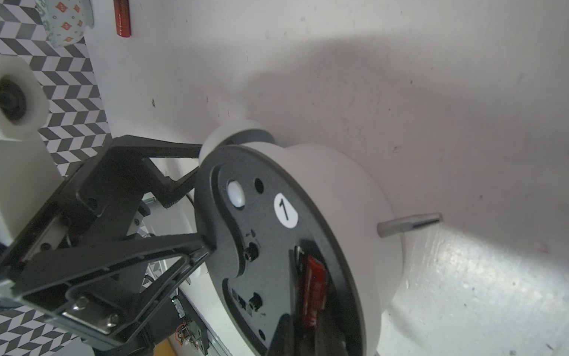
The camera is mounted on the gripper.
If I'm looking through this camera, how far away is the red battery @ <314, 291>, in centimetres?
8.4 cm
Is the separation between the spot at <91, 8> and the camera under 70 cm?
yes
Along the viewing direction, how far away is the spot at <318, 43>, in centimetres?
12.8 cm
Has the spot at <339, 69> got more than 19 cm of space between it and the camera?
no
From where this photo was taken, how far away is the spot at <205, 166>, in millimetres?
123 mm
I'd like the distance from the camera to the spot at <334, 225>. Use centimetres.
8.2 cm
